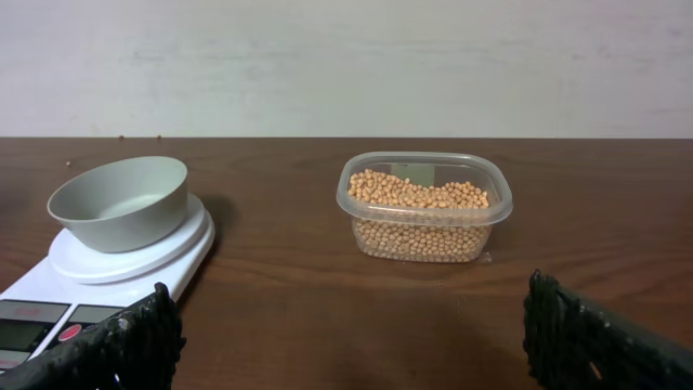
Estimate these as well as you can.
Relative to my fingers, the bowl at (143, 184) is on my left.
The fingertips would draw level with the white scale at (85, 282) after a forward move of seven inches.
The horizontal offset in the image from the tool tip to the white scale is nine inches to the left.
